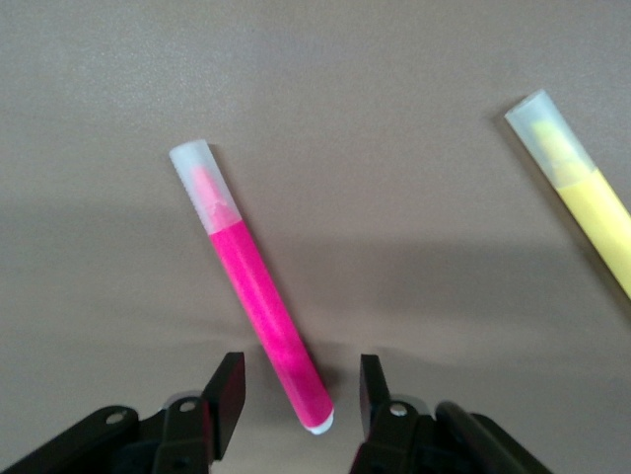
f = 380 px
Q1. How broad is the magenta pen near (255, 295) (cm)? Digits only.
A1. 1.5

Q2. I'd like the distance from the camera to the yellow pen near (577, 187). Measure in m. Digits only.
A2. 0.141

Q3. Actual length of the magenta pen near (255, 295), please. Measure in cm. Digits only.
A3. 13.0

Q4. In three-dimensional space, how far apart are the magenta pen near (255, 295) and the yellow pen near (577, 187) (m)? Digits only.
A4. 0.129

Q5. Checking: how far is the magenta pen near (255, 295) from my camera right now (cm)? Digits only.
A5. 15.0

